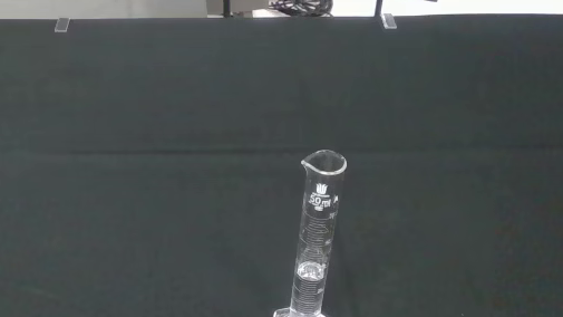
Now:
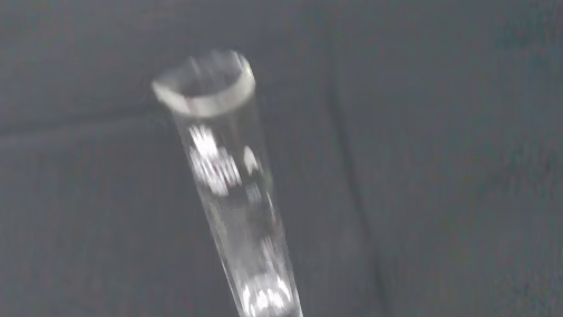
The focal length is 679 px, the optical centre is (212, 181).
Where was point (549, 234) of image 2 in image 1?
[442, 266]
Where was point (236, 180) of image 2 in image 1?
[328, 206]
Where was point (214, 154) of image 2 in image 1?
[323, 194]
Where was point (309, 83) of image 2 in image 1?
[304, 153]
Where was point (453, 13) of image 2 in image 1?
[395, 124]
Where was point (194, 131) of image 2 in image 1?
[318, 182]
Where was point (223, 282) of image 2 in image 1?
[255, 268]
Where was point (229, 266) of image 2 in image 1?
[302, 249]
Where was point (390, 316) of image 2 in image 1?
[354, 298]
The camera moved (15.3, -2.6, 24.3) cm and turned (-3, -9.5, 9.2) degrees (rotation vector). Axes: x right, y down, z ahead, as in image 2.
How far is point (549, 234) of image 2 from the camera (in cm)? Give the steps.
Match in image 1: (442, 266)
Lens distortion: small
With the camera's turn undone = (442, 266) rotated by (3, 9.5, -9.2) degrees = (583, 185)
Parallax in y = 185 − 234 = -49 px
Pixels from centre = 185 − 181 = 4 px
Depth = (focal length × move down − pixels from centre × move ahead) / parallax = (679 × (-2.6) − 4 × 24.3) / (-49) = (-1765.4 − 97.2) / (-49) = -1862.6 / (-49) = 38.0 cm
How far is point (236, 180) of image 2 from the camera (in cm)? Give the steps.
Match in image 1: (328, 206)
Lens distortion: small
With the camera's turn undone = (328, 206) rotated by (3, 9.5, -9.2) degrees = (448, 142)
Parallax in x = 448 − 236 = 212 px
Pixels from centre = 448 − 212 = 236 px
Depth = (focal length × move right − pixels from centre × move ahead) / parallax = (679 × 15.3 − 236 × 24.3) / 212 = (10388.7 − 5734.8) / 212 = 4653.9 / 212 = 22.0 cm
